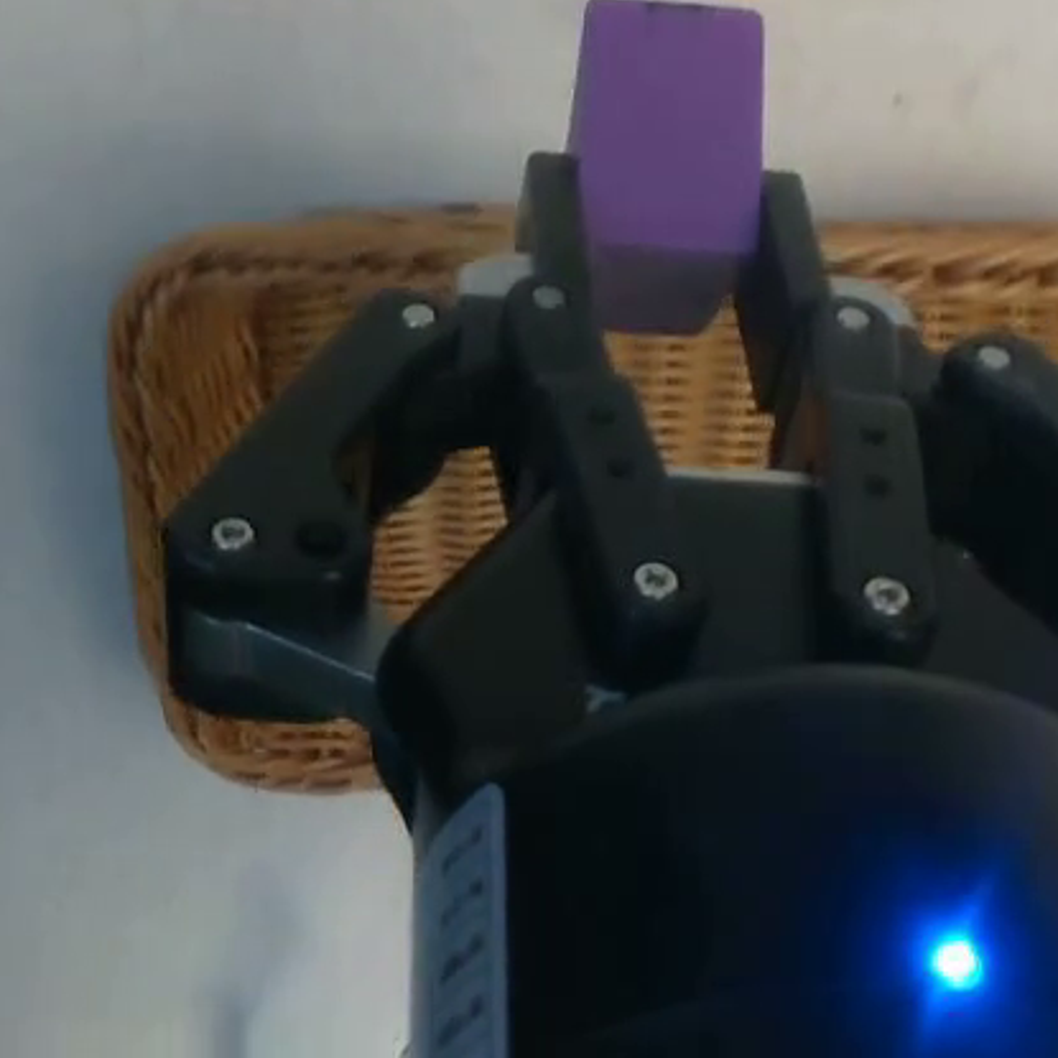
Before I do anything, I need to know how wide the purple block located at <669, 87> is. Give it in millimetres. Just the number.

26

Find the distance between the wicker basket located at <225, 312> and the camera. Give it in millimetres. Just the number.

415

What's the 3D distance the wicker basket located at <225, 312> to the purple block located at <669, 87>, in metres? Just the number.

0.211

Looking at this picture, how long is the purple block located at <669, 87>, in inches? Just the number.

1.9

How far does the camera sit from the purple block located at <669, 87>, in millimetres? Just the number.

225

